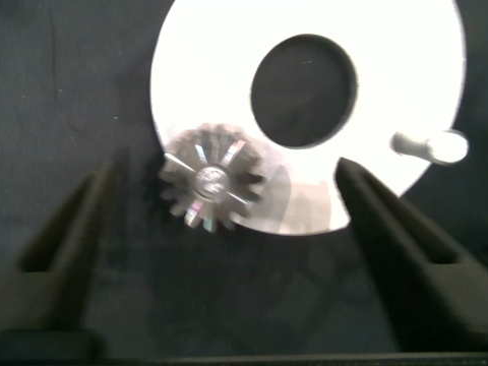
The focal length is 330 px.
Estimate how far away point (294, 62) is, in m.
0.15
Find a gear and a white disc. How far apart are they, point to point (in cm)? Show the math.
Gear: at (214, 158), depth ≈ 12.9 cm
White disc: at (399, 37), depth ≈ 13.8 cm
Offset in the image plane ≈ 9.4 cm
Depth offset = 13.8 − 12.9 = 0.9 cm
Straight-line distance = √(offset in the image plane² + depth offset²) = √(9.4² + 0.9²) = 9.4 cm
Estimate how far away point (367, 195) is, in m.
0.10
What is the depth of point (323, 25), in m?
0.14
